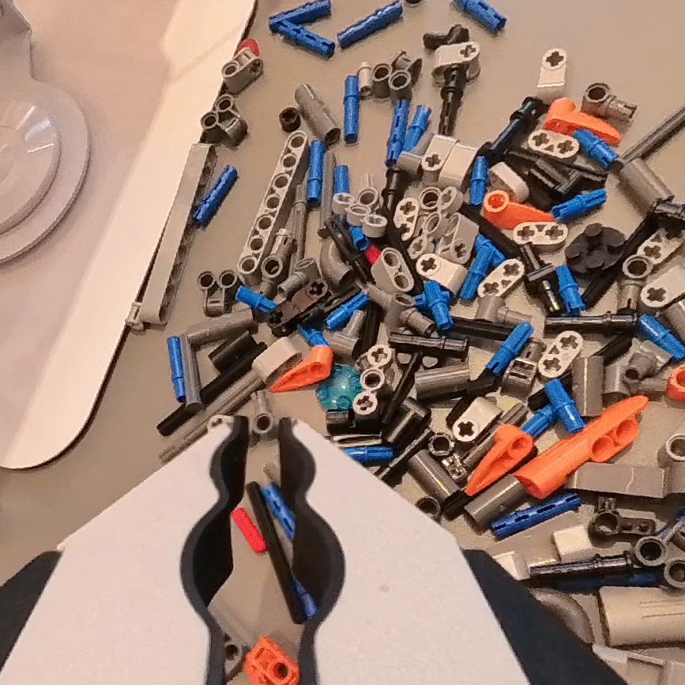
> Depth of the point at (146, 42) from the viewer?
289 mm
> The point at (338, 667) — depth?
69 mm
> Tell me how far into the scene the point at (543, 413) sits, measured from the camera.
187 mm
